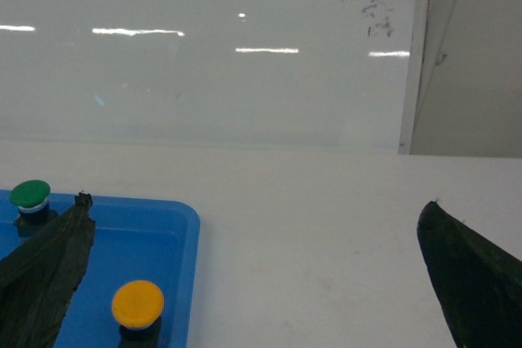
* **farthest of the whiteboard at 131,11 and the yellow button at 138,301:** the whiteboard
* **est. distance the whiteboard at 131,11 to the yellow button at 138,301:** 0.43 m
* **width of the yellow button at 138,301:** 0.04 m
